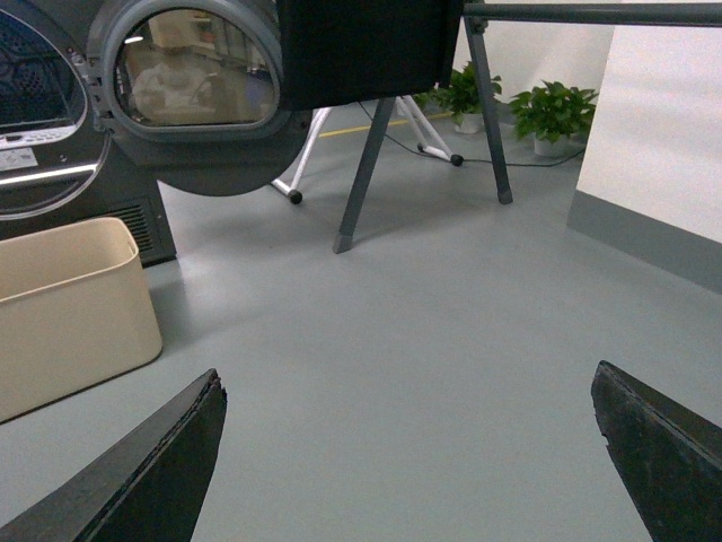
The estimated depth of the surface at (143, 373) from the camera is 0.883 m.
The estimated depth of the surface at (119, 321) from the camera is 0.835 m.
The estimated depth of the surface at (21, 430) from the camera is 0.769 m.
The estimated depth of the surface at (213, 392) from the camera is 0.095 m.
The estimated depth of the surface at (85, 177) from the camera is 1.044 m.
